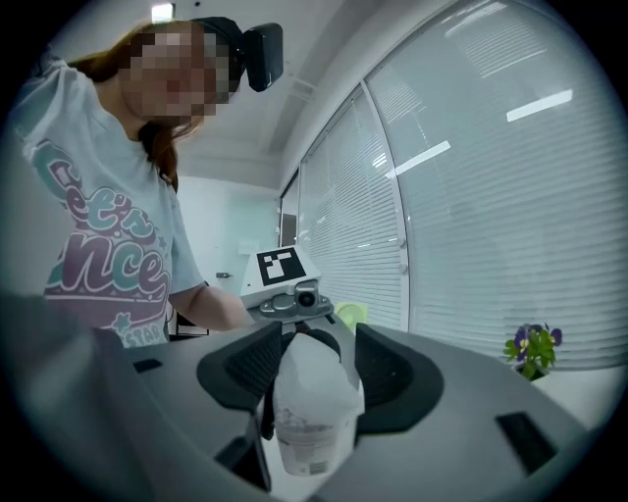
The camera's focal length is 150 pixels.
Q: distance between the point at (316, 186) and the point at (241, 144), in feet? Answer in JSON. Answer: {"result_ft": 7.5}
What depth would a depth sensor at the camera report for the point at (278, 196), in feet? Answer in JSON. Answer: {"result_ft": 7.9}
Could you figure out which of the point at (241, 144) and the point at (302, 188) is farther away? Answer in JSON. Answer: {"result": "point at (241, 144)"}
